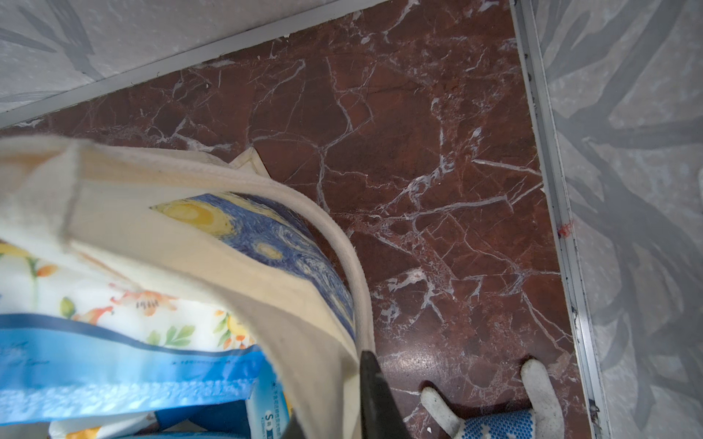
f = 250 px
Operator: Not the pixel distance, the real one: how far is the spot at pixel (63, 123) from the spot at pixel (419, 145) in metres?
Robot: They're about 0.516 m apart.
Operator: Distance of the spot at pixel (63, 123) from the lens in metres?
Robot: Somewhere near 0.365 m.
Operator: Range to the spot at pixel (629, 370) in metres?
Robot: The spot at pixel (629, 370) sits about 0.315 m away.
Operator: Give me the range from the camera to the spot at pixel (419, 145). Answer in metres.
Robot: Somewhere near 0.320 m.
